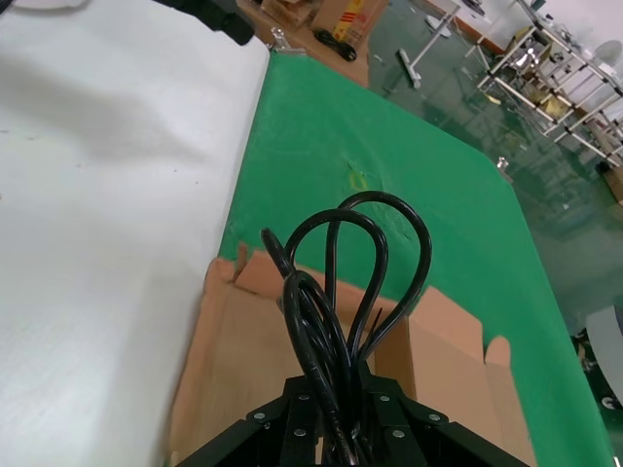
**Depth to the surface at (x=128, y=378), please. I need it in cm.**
29.4

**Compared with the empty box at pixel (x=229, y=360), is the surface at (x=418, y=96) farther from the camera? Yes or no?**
Yes.

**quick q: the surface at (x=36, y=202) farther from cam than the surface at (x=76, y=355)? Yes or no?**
Yes.

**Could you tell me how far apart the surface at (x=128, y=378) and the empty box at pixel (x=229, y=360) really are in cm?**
8.0

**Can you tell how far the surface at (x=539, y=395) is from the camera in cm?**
51.2

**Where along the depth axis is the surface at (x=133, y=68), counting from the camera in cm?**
48.7

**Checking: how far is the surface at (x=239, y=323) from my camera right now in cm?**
35.6

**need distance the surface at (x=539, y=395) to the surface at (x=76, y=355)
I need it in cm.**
55.2

